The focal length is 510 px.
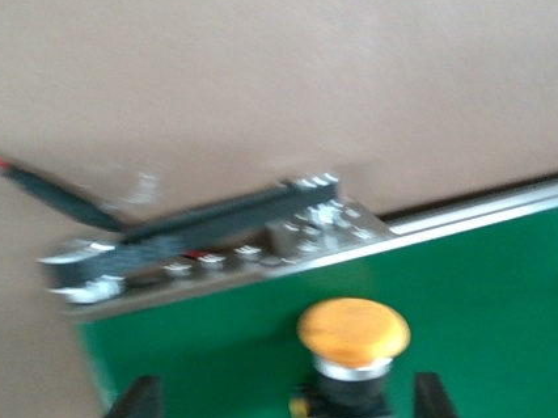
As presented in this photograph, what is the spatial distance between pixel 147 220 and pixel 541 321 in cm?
19.8

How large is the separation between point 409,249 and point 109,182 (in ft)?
0.49

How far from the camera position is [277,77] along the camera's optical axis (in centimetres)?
25.3

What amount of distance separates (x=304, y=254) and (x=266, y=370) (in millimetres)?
52

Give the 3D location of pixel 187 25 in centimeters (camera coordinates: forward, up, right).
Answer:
(24.2, 8.7, -4.3)

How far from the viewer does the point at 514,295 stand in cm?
22.3

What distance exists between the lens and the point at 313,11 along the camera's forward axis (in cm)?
24.7

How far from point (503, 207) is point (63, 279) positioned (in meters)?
0.18

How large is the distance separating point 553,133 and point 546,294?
0.345 feet

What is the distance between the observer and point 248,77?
0.25m

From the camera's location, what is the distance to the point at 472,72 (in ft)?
0.87

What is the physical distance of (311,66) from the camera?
254 mm

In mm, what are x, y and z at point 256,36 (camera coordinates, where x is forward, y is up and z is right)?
(247, 84, -11)

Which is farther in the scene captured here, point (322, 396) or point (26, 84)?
point (26, 84)

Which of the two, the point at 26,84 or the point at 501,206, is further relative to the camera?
the point at 26,84

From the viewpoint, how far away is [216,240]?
21.5cm

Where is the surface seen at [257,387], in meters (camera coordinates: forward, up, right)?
(0.219, -0.076, -0.009)

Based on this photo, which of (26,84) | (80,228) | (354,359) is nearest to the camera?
(354,359)

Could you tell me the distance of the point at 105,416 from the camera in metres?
0.13

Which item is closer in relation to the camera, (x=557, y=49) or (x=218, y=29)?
(x=218, y=29)

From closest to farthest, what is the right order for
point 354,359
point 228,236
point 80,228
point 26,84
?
point 354,359 → point 228,236 → point 26,84 → point 80,228

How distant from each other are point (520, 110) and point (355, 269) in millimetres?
145

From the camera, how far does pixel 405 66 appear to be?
25.9 cm
